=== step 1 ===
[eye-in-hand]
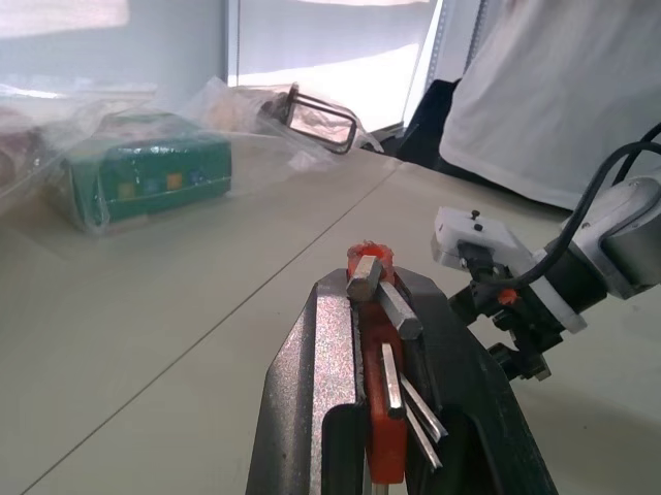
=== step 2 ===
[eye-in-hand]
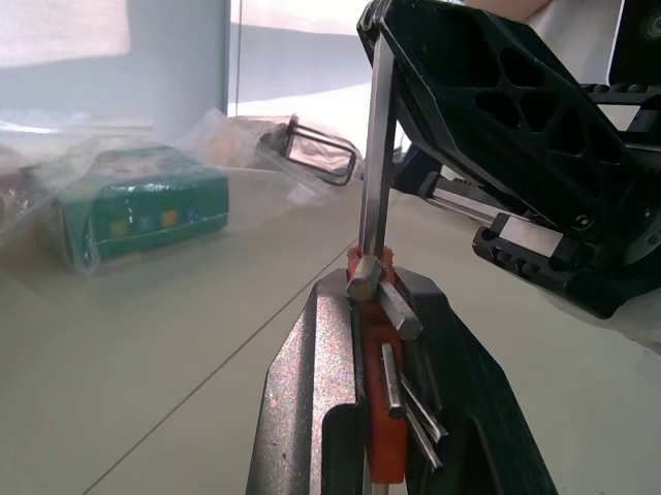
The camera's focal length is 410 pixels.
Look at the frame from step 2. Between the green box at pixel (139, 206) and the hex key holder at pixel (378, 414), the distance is 40.0 cm.
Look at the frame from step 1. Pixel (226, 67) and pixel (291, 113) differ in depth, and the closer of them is pixel (291, 113).
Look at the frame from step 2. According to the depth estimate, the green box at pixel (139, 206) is 40.4 cm from the camera.
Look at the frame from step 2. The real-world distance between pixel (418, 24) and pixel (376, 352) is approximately 5.9 cm.
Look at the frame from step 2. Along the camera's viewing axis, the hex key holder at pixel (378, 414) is 6.3 cm out.
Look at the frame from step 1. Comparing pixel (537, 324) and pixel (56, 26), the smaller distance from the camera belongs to pixel (537, 324).
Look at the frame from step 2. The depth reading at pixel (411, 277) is 8.5 cm.
